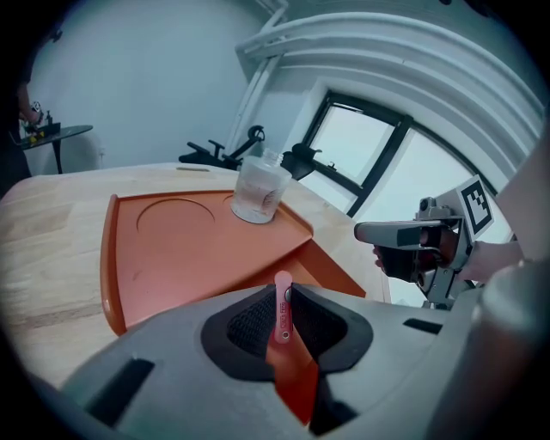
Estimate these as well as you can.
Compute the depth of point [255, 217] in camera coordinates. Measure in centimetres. 16.4
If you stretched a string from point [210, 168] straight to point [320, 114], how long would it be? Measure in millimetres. 1457
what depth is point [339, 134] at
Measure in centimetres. 118.5
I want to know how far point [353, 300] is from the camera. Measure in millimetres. 68
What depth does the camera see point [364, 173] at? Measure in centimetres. 110.2
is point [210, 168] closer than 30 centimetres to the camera No
